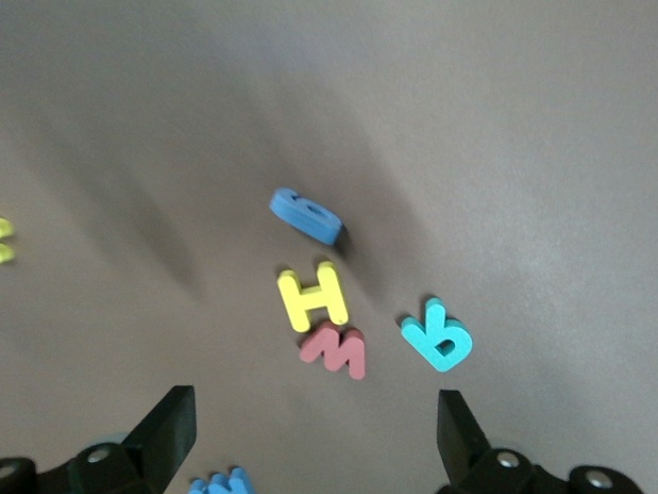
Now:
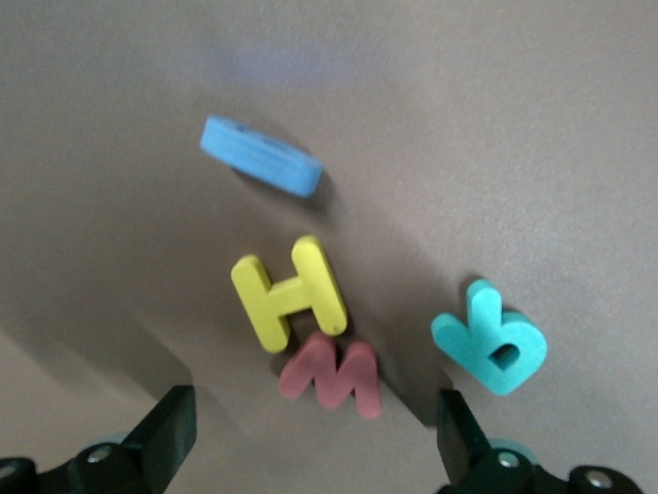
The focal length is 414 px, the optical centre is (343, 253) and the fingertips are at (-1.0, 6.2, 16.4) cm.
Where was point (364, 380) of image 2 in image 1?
[355, 355]
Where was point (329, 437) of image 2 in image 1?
[329, 389]
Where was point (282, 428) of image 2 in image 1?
[298, 381]
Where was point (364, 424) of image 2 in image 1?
[353, 382]
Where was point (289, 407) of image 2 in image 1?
[305, 367]
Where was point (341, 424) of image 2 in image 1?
[338, 381]
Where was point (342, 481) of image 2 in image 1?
[335, 420]
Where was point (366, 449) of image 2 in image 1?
[353, 400]
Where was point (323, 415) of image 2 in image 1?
[327, 374]
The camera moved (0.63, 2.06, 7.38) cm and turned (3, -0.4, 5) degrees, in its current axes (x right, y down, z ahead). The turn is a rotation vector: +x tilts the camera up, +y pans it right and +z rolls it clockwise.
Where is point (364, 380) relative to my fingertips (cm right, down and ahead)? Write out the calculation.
In image 1: (355, 355)
Lens distortion: small
Corrected for the turn = (355, 355) rotated by (-3, 0.4, -5) degrees = (368, 377)
Disparity in x = 368 − 364 = 4 px, too small to triangulate
Estimated depth ≈ 13.2 cm
Right of the camera = (x − centre x) × depth / focal length = (364 − 343) × 13.2 / 414 = 0.7 cm
Down from the camera = (y − centre y) × depth / focal length = (380 − 253) × 13.2 / 414 = 4.0 cm
Offset = (right, down, depth) − fingertips = (0.7, 4.0, 13.2) − (-1.0, 6.2, 16.4) = (1.7, -2.2, -3.2) cm
If I closed now, would that point be between the fingertips? no
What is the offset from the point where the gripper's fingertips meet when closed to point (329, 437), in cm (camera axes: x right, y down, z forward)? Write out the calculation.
In image 1: (329, 389)
Lens distortion: small
Corrected for the turn = (329, 389) rotated by (-3, 0.4, -5) degrees = (345, 414)
Disparity in y = 414 − 437 = -23 px
Pixels from centre = 414 − 253 = 161 px
Depth = (focal length × move down − pixels from centre × move ahead) / disparity = (414 × 2.06 − 161 × 7.38) / (-23) = (852.84 − 1188.18) / (-23) = -335.34 / (-23) = 14.6 cm
Right of the camera = (x − centre x) × depth / focal length = (329 − 343) × 14.6 / 414 = -0.5 cm
Down from the camera = (y − centre y) × depth / focal length = (437 − 253) × 14.6 / 414 = 6.5 cm
Offset = (right, down, depth) − fingertips = (-0.5, 6.5, 14.6) − (-1.0, 6.2, 16.4) = (0.5, 0.3, -1.8) cm
If I closed now, would that point be between the fingertips? yes
